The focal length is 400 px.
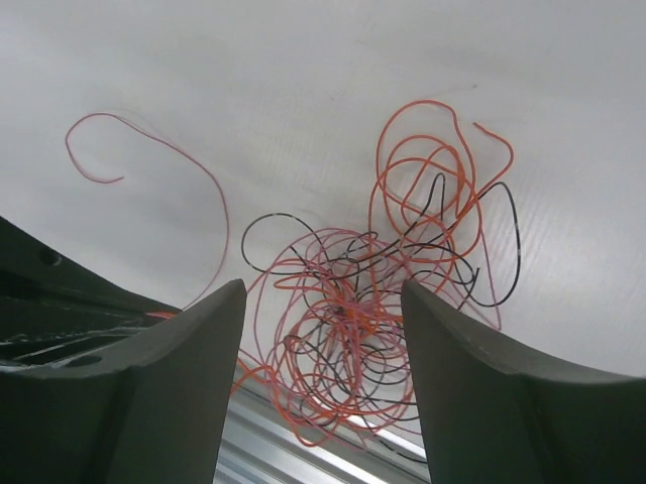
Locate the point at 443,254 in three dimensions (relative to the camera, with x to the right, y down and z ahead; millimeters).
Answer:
(85, 5, 279)

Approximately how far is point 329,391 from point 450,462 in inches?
9.31

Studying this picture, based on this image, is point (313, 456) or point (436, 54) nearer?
point (436, 54)

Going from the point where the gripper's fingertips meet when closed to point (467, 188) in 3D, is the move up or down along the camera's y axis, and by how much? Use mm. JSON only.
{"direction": "up", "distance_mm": 59}

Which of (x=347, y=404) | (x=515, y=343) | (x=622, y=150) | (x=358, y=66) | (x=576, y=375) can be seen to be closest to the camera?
(x=576, y=375)

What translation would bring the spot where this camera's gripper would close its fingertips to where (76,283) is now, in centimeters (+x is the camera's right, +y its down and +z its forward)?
(-11.1, -0.1, 2.8)

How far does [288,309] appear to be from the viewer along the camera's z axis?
319 millimetres

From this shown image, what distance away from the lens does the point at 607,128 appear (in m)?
0.24

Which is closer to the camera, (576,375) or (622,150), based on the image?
(576,375)

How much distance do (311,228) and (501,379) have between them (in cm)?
24.7

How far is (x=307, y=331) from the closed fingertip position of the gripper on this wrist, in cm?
17.5

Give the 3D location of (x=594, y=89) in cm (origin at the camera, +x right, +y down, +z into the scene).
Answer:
(17.0, -10.0, 24.5)

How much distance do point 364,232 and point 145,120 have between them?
21.7 cm

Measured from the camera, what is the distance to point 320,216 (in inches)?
11.93

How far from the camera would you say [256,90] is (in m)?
0.31

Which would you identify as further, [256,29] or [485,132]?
[256,29]

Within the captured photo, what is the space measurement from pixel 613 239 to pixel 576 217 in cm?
2.6

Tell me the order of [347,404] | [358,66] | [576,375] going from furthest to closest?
[347,404], [358,66], [576,375]

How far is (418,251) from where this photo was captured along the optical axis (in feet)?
0.93

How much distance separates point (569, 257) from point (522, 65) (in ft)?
0.43

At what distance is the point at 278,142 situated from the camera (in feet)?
1.01

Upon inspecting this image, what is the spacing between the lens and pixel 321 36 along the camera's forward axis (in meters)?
0.29

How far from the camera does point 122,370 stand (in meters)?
0.07

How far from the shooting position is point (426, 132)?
275 millimetres

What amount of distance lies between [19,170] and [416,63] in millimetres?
392

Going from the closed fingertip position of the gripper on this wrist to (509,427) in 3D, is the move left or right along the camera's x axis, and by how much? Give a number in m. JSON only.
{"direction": "right", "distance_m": 0.031}

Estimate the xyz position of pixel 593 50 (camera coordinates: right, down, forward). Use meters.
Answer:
(0.168, -0.123, 0.243)
